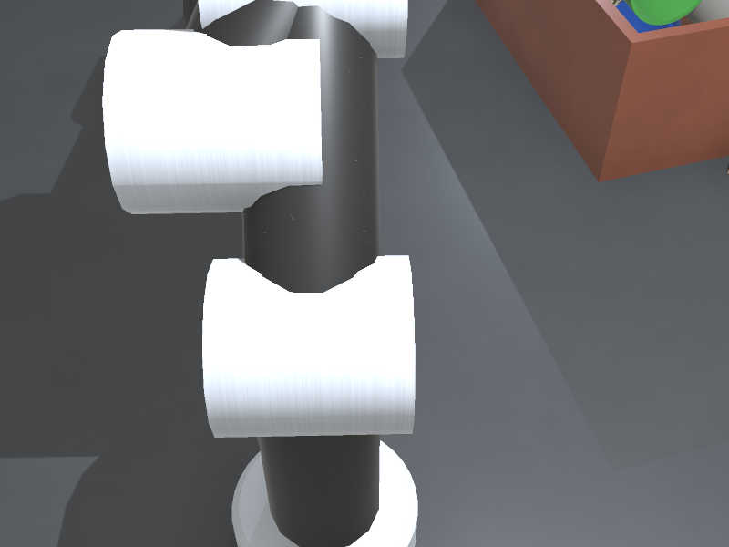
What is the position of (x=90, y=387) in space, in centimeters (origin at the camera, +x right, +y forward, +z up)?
(-16.7, 56.2, -7.0)

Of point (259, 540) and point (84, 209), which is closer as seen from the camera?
point (259, 540)

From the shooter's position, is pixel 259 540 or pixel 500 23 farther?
pixel 500 23

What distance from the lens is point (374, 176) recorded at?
0.369 metres

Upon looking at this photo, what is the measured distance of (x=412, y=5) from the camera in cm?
85.2

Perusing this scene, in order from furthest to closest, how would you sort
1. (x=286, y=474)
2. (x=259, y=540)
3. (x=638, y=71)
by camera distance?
(x=638, y=71), (x=259, y=540), (x=286, y=474)

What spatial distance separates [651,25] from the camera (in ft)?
2.369

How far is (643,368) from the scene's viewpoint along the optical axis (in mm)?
570

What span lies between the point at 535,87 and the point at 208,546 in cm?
46.2

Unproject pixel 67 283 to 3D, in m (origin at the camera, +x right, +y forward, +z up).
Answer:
(-0.199, 0.620, -0.007)

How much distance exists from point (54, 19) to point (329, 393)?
0.627 m

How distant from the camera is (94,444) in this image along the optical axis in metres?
0.535

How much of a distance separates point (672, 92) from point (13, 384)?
0.475 m

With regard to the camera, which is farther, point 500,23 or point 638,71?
point 500,23

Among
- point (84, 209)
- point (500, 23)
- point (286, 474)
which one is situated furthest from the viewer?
point (500, 23)

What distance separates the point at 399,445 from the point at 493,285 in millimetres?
140

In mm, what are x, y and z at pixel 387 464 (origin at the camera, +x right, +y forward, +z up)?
(12, 485, -100)

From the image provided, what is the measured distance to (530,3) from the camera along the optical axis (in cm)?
73.8

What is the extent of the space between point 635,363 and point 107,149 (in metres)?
0.366

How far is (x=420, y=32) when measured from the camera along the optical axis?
32.39 inches

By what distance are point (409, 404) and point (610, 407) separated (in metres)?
0.241

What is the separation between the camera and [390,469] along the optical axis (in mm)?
483

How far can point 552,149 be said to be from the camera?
2.338 ft
